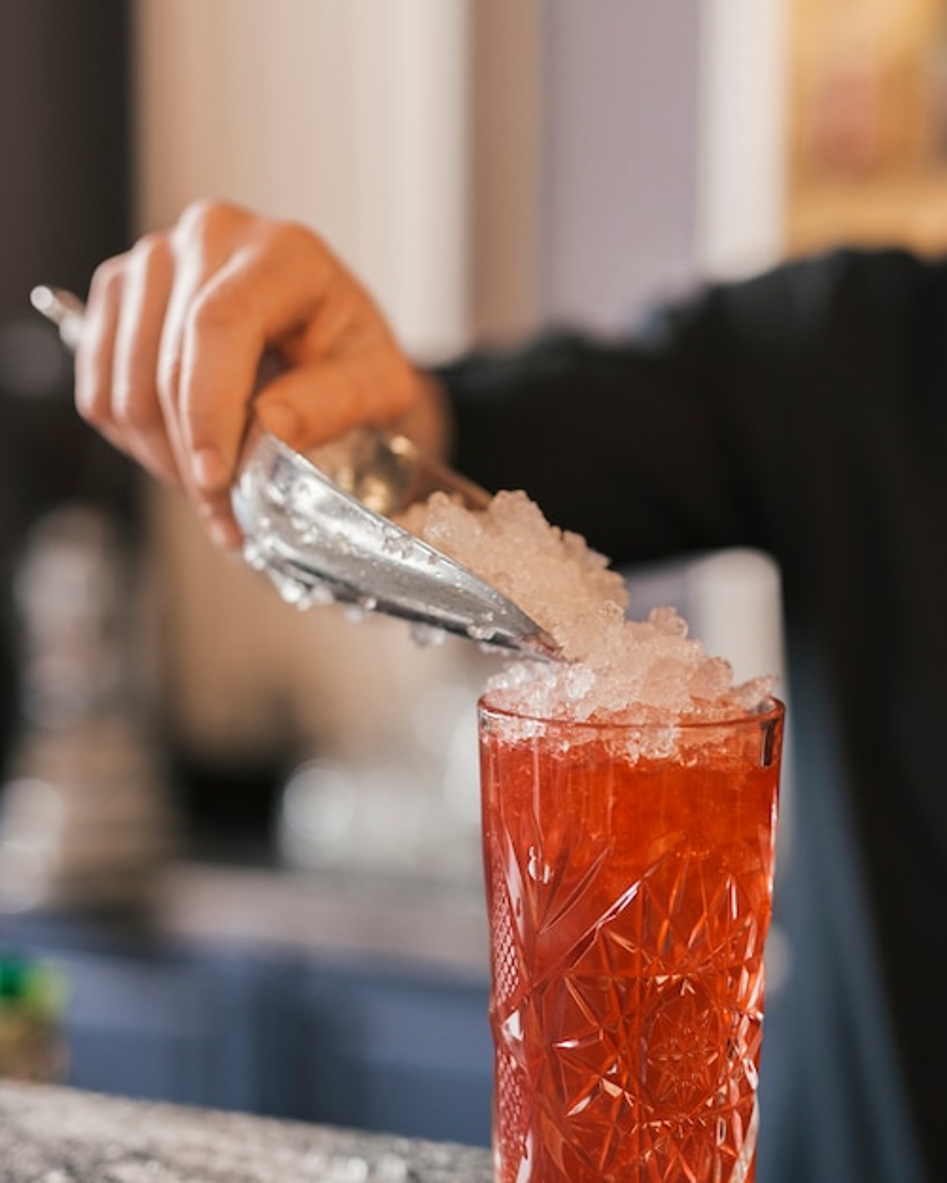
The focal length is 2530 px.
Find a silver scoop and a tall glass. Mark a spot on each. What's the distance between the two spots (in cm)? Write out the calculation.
Silver scoop: at (354, 526), depth ≈ 67.3 cm
Tall glass: at (628, 943), depth ≈ 64.5 cm
Difference across the image ≈ 12.9 cm
Depth difference = 67.3 − 64.5 = 2.8 cm
Total distance = √(difference across the image² + depth difference²) = √(12.9² + 2.8²) = 13.2 cm
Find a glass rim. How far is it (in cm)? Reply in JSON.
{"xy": [647, 724], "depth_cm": 62.9}
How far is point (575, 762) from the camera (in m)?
0.63
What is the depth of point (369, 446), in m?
0.77
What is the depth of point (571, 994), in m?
0.65
